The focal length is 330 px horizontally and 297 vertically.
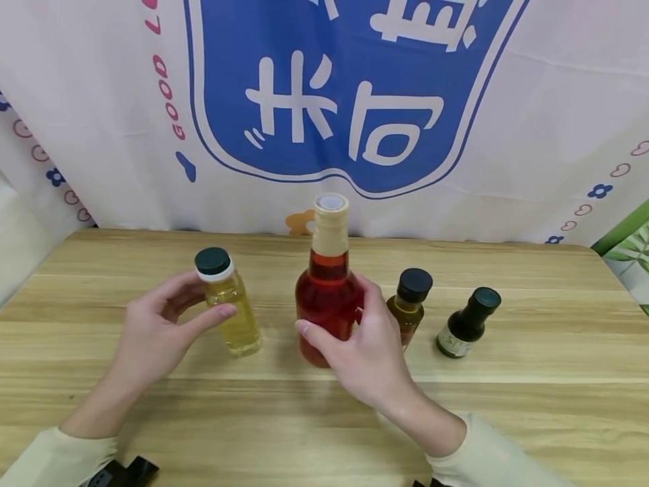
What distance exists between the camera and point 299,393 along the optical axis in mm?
418

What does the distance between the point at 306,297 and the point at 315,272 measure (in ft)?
0.143

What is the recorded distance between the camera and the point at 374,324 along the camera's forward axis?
309 millimetres

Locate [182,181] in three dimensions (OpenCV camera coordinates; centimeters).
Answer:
(-22.7, -11.0, 54.3)

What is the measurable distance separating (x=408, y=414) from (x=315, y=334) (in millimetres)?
116

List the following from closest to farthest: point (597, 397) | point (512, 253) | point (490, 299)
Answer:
point (490, 299) < point (597, 397) < point (512, 253)

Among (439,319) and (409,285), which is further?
(439,319)

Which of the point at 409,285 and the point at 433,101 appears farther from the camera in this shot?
the point at 433,101

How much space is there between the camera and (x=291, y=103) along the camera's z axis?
42.1 cm

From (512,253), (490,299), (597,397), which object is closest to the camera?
(490,299)

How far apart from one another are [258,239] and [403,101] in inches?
14.85

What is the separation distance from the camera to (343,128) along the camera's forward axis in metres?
0.470

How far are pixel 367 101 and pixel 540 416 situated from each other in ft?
1.592

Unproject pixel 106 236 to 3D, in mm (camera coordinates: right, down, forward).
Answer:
(-395, -13, 627)

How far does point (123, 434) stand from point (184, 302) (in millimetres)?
178

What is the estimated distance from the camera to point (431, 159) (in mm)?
495

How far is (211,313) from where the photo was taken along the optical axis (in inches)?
13.26

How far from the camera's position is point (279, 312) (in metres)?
0.503

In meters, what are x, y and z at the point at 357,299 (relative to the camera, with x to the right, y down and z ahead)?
(0.036, 0.066, 0.344)

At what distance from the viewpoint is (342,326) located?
38.3cm

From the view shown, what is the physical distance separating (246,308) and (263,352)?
114 millimetres

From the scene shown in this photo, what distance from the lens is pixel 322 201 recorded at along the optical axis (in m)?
0.255
